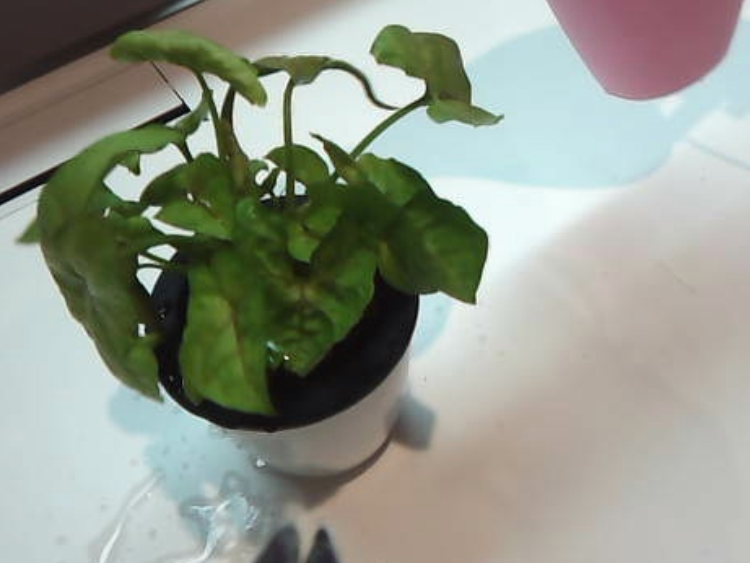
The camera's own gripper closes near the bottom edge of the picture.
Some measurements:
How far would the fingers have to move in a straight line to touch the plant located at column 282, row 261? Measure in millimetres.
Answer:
roughly 184 millimetres
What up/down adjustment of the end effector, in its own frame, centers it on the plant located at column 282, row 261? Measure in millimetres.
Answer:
53 millimetres down
